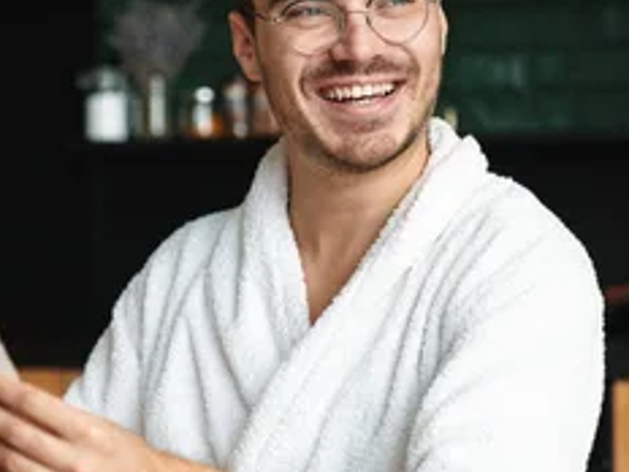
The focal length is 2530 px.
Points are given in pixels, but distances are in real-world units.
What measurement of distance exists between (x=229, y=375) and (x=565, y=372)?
396 mm

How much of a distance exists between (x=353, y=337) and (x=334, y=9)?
0.93 ft

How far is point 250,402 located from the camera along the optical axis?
2.27 m

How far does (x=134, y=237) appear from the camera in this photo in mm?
4816

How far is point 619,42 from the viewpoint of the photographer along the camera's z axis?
4475 mm

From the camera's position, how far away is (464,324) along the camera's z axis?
6.80 feet

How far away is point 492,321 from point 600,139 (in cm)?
233

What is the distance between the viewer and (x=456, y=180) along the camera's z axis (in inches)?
87.0

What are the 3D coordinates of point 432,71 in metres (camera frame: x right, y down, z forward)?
(0.10, -0.14, 2.22)

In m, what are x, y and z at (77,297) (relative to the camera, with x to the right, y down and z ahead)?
(-0.45, 0.12, 4.83)

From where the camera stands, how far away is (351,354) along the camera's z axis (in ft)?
7.18

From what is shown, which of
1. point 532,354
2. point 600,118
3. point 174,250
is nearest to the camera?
point 532,354

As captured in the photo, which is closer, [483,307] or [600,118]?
[483,307]

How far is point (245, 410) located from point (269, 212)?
0.19 m

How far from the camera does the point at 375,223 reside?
2.26 m

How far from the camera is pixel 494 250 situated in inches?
83.1

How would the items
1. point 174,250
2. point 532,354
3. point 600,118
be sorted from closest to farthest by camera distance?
point 532,354, point 174,250, point 600,118

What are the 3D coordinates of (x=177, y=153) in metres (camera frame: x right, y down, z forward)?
(-0.26, -0.15, 4.72)

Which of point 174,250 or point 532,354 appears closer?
point 532,354

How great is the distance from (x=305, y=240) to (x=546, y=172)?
223 centimetres

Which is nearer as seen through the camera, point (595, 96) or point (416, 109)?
point (416, 109)

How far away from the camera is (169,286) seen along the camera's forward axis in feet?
7.88

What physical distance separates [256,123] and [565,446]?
8.60 feet
